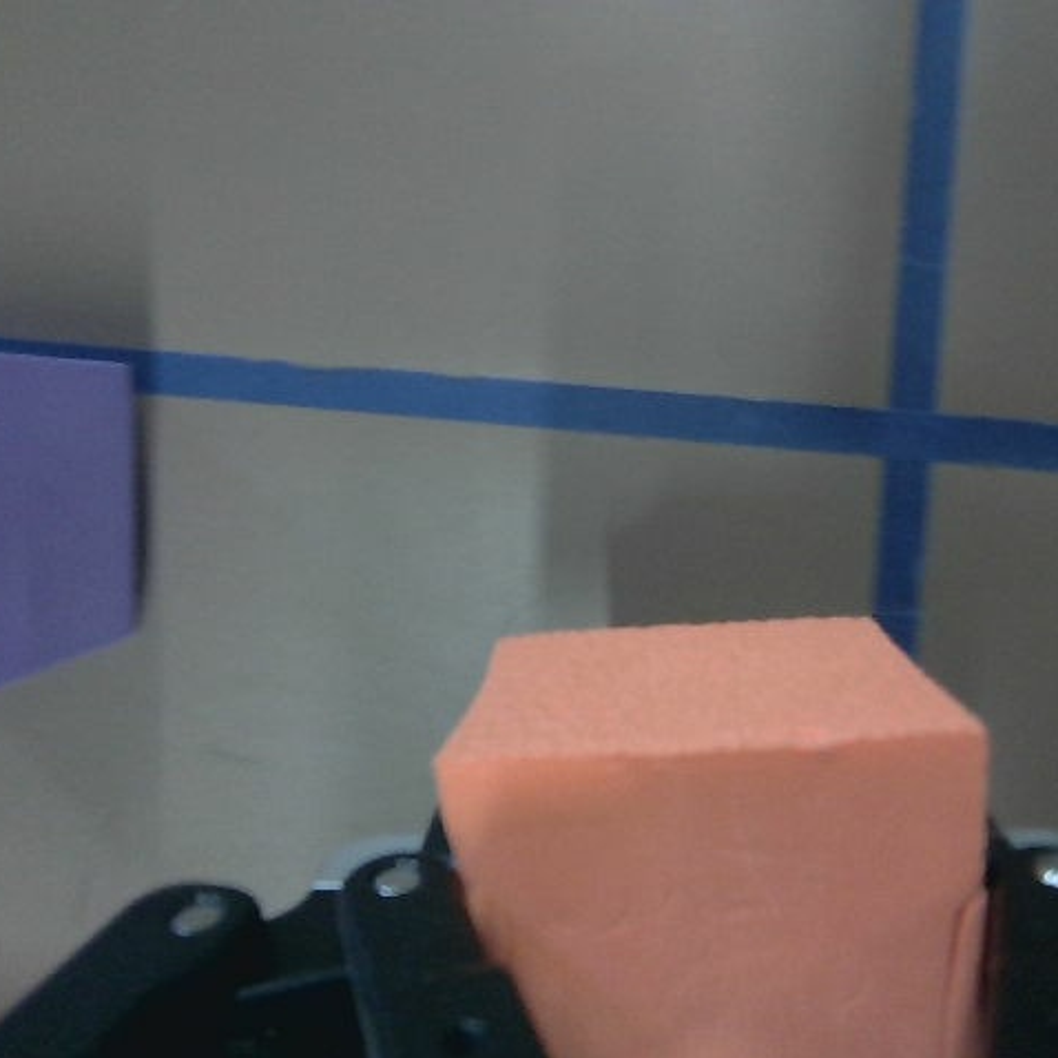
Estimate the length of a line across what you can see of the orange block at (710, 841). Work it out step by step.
Physical size ≈ 5.7 cm
Opposite edges: (452, 841), (983, 841)
Size in the image = 983 - 452 = 531 px
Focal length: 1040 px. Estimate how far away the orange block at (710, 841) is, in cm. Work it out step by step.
Distance = focal length × physical size / size in the image = 1040 × 5.7 / 531 = 11.2 cm
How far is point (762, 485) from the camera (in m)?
0.217
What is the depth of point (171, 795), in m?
0.236
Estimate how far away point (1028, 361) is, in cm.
21.0
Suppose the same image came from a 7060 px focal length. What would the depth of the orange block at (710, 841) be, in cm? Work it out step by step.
Distance = focal length × physical size / size in the image = 7060 × 5.7 / 531 = 75.8 cm
